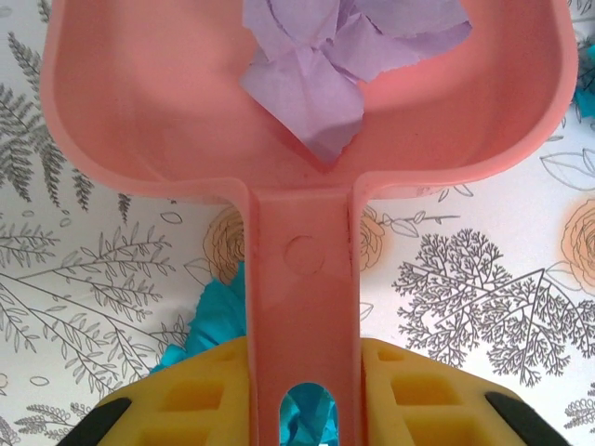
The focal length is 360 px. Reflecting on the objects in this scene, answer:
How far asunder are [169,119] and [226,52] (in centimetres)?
3.1

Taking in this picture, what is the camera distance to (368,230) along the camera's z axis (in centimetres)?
15.0

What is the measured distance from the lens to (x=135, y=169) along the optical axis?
0.347 ft

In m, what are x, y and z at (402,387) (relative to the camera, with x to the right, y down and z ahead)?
(0.020, 0.032, 0.070)

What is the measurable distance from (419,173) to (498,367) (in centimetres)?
11.3

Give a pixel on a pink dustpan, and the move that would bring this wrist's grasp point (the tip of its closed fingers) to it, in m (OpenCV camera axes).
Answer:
[187,139], offset (-0.040, -0.062, 0.027)

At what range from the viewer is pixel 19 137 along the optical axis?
6.11 inches

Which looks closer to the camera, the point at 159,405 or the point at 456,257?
the point at 159,405

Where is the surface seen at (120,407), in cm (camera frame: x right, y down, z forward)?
(-3.2, 3.3, 6.4)

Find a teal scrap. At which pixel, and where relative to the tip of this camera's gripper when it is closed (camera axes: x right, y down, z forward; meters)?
(216, 324), offset (-0.033, 0.003, 0.040)

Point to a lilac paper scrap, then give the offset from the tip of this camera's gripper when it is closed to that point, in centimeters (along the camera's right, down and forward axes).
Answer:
[321,70], offset (0.5, -8.3, 2.1)

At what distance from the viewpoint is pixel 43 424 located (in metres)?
0.153

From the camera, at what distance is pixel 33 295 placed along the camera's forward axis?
0.154 m

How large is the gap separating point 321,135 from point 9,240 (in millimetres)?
142

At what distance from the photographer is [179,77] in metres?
0.121

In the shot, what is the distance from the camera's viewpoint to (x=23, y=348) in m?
0.154

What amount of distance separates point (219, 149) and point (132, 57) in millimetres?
40

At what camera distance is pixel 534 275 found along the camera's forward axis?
14.7 centimetres

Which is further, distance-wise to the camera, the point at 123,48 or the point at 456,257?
the point at 456,257

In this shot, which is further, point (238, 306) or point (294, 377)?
point (238, 306)
